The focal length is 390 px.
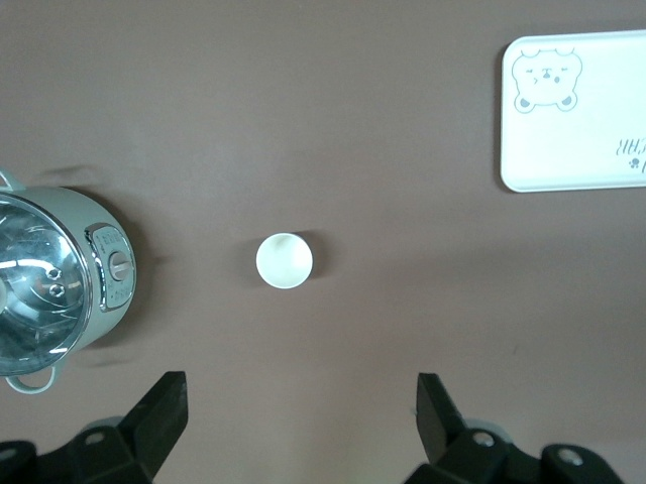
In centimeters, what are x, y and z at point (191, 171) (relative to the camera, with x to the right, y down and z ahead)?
(-20.7, -11.4, 59.9)

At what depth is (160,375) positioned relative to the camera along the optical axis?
2.134 feet

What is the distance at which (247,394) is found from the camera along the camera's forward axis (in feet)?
2.146

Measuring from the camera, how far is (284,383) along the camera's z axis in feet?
2.134

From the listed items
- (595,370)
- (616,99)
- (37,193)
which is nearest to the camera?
(37,193)

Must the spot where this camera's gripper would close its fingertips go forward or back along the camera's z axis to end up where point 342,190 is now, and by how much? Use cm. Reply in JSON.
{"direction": "forward", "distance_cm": 43.7}

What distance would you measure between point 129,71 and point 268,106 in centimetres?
21.3

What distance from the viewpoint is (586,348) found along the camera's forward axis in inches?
25.05

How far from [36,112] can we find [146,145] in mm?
172

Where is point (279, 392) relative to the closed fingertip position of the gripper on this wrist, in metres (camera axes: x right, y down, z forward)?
(-0.069, 0.183, 0.489)

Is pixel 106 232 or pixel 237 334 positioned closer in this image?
pixel 106 232

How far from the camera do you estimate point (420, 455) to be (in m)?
0.668

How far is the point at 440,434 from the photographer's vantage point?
0.116 m

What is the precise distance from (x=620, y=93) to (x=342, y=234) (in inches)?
18.14

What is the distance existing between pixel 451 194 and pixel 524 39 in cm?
24.1

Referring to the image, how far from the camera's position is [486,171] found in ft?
1.953

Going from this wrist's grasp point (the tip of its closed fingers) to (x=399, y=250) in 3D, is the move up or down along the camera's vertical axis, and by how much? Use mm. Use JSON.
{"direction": "up", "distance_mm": 56}

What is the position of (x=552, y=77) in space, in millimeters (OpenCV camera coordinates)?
(334, -250, 571)

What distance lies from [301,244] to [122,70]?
376 millimetres

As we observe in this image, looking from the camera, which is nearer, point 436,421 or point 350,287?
point 436,421

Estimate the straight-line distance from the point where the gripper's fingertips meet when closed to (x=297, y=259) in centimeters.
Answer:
38.0

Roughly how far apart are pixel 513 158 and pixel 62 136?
0.687 meters

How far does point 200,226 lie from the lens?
0.612 m

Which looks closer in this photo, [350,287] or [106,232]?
[106,232]

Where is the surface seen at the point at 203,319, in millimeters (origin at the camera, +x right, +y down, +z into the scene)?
(-200, 118, 635)

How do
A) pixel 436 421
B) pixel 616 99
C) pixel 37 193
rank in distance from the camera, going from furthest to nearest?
pixel 616 99
pixel 37 193
pixel 436 421

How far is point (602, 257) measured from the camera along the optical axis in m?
0.614
